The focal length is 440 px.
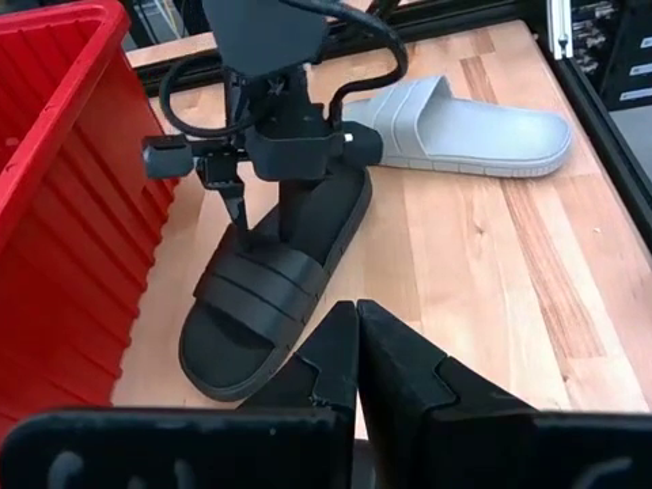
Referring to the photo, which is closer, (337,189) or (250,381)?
(250,381)

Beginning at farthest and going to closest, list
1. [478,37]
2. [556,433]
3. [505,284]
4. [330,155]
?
1. [478,37]
2. [505,284]
3. [330,155]
4. [556,433]

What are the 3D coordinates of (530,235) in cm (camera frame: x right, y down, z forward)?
(18.7, -0.8, 41.2)

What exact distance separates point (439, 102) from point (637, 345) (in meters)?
0.29

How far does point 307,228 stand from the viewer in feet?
1.35

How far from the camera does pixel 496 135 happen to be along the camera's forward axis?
458mm

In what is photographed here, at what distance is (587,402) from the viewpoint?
31.8 cm

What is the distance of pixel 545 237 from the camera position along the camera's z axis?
40.8 centimetres

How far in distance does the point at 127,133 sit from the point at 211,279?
0.19 m

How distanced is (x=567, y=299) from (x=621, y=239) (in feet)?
0.26

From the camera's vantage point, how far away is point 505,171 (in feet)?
1.47

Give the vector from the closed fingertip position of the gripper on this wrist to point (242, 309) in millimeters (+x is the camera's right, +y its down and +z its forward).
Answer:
(-73, 33, 245)

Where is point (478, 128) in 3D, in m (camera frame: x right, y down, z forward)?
(0.159, -0.122, 0.469)

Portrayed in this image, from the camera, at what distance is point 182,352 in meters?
0.38

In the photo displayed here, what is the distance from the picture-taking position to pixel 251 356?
1.194ft

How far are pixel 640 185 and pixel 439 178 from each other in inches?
7.15

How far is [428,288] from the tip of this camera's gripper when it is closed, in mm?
302

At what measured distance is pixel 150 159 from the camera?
29.5cm

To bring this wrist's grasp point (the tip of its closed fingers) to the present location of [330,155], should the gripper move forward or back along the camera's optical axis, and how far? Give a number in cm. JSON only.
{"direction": "forward", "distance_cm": 18.8}

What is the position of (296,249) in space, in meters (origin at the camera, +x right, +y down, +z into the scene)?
(-0.027, 0.004, 0.393)

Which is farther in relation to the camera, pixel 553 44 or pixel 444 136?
pixel 553 44

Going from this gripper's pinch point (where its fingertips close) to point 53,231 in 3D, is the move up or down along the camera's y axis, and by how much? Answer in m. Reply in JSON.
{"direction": "up", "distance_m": 0.030}

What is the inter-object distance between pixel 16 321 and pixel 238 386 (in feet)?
0.54

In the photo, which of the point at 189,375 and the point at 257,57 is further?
the point at 189,375

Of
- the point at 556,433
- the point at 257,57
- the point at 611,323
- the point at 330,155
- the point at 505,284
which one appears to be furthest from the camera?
the point at 505,284

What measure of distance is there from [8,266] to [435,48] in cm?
58.5

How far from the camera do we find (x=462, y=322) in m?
0.37
